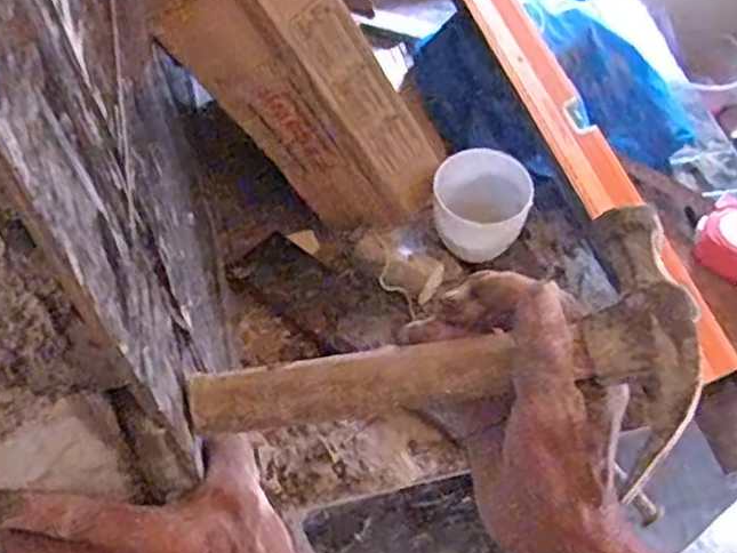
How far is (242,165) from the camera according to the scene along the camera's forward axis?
76.5 cm

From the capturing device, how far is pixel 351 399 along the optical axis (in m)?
0.354

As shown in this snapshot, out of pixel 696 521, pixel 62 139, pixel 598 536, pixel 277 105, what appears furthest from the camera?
pixel 696 521

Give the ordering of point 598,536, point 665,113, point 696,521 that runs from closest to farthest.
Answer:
point 598,536 < point 665,113 < point 696,521

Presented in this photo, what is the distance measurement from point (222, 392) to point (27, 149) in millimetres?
182

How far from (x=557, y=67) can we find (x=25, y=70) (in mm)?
698

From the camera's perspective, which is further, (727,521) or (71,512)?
(727,521)

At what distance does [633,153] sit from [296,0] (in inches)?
16.87

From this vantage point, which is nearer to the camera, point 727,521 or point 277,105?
point 277,105

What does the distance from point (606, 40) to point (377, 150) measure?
0.350 meters

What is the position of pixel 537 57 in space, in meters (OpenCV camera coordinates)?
(0.183, -0.234, 0.833)

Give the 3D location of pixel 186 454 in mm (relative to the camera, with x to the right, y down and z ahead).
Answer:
(-86, 85, 365)

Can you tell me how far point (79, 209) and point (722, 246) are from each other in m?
0.655

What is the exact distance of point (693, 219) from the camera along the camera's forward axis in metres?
0.820

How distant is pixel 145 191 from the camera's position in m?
0.729

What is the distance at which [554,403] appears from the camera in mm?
321

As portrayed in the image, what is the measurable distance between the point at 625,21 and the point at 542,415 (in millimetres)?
904

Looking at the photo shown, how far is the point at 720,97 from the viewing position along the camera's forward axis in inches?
77.32

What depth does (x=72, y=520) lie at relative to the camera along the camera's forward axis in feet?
1.151

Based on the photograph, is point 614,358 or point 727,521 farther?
point 727,521

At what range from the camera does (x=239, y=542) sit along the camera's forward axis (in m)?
0.369

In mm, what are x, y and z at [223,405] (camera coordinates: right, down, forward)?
(-70, 62, 370)

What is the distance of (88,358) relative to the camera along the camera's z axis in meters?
0.273
